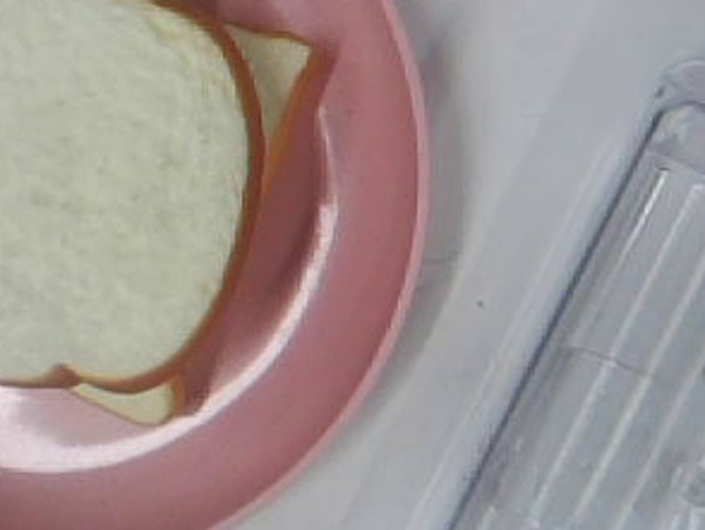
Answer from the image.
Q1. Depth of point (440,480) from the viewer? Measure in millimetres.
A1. 329 millimetres

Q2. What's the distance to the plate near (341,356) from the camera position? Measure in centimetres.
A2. 31.0 centimetres

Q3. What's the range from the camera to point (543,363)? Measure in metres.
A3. 0.327 metres

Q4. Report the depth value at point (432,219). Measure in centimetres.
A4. 32.7 centimetres

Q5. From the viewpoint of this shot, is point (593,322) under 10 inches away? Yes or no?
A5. no

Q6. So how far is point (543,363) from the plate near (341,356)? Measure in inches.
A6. 2.3 inches

